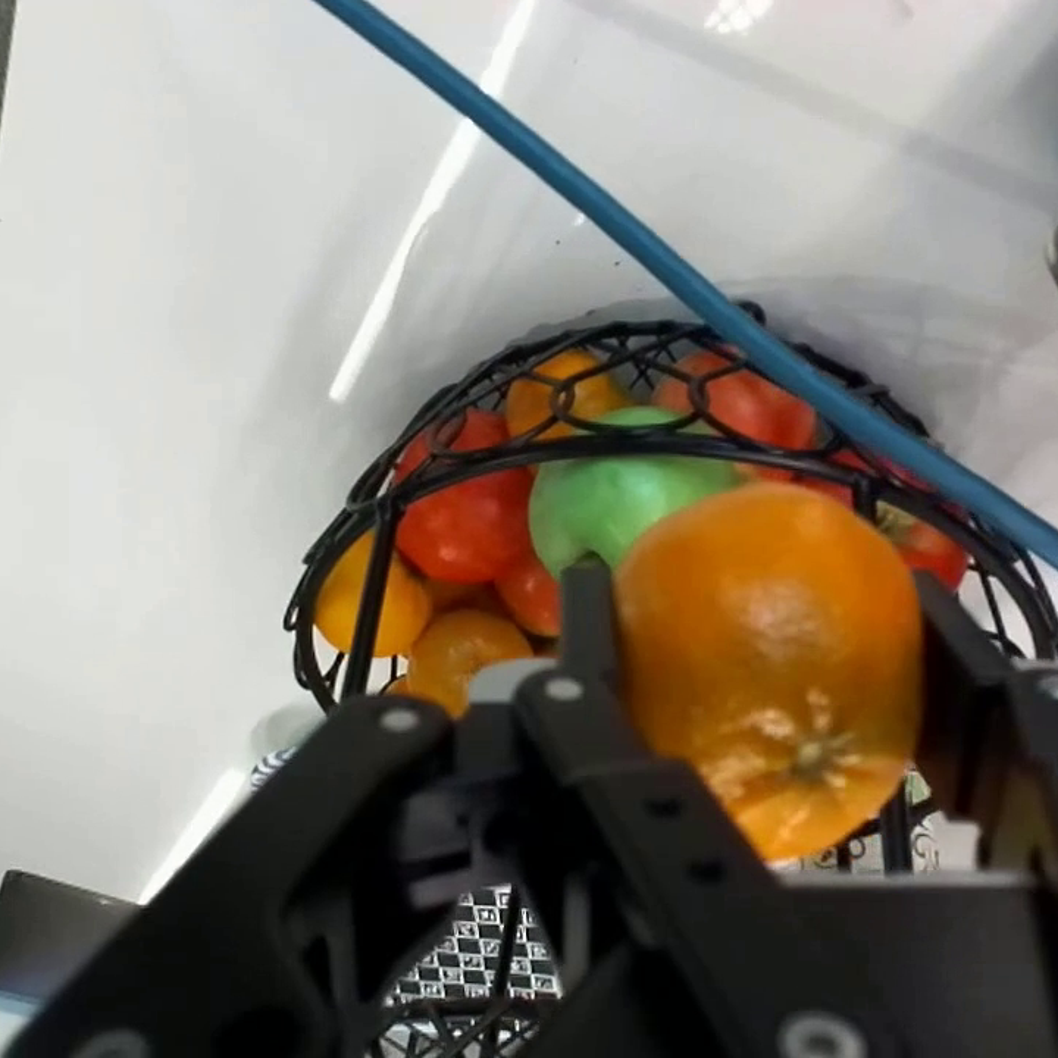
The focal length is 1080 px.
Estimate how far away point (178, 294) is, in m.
0.448
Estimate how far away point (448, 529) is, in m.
0.430
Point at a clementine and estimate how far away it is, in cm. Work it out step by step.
Position in the image: (767, 648)
Edge pixels: (654, 526), (902, 777)
Apparent size = √((902 − 654)² + (777 − 526)²) = 353 px
True size ≈ 4.8 cm
Depth = focal length × true size / apparent size = 1080 × 4.8 / 353 = 14.7 cm
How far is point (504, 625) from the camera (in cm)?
46.1
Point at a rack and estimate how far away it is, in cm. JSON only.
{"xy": [371, 595], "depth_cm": 35.0}
